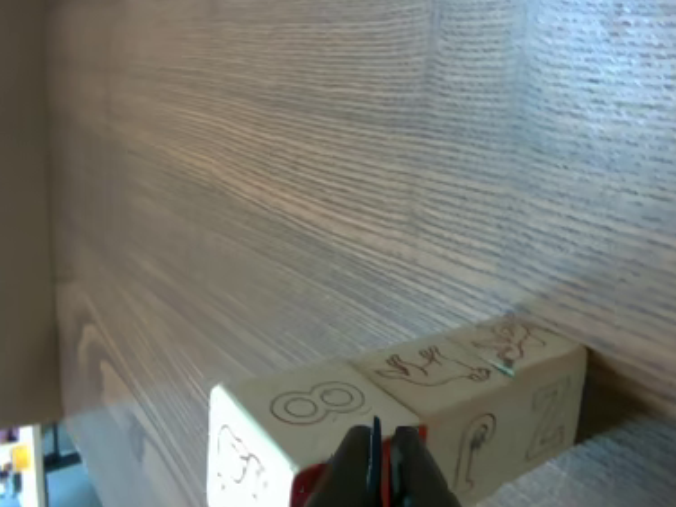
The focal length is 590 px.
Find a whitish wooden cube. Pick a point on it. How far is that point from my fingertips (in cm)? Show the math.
Where the fingertips would meet: pixel (383, 453), depth ≈ 9.5 cm
Whitish wooden cube: pixel (284, 414), depth ≈ 10.5 cm
Ahead = object depth - fingertip depth = 10.5 - 9.5 = 1.0 cm
Right of the fingertips ≈ -1.8 cm
Down from the fingertips ≈ -0.3 cm
Distance = sqrt(ahead^2 + right^2 + down^2) = sqrt(1.0^2 + (-1.8)^2 + (-0.3)^2) = 2.1 cm
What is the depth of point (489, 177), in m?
0.17
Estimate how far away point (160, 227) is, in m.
0.39
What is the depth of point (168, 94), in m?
0.36
